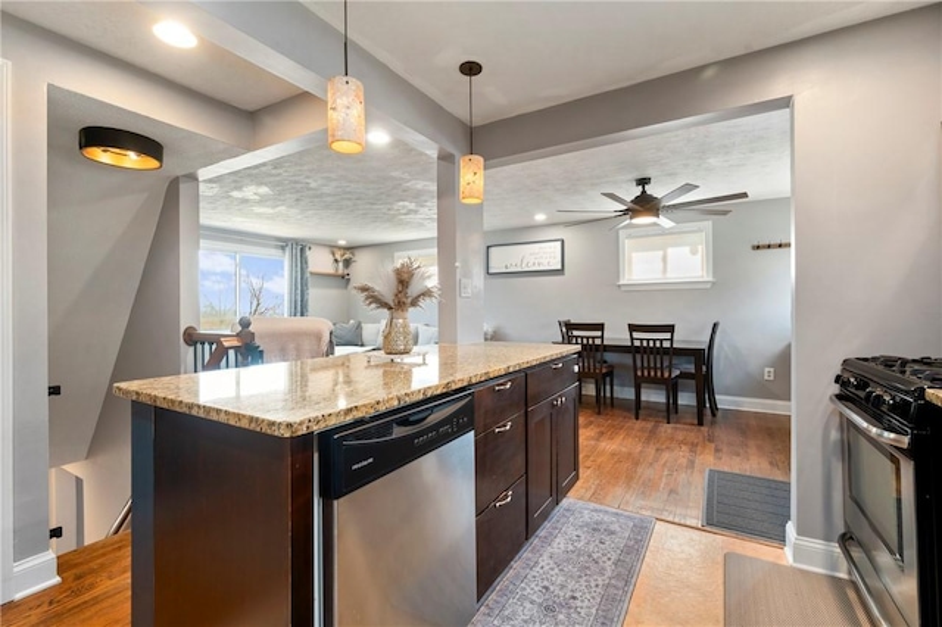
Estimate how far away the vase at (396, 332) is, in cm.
183.8
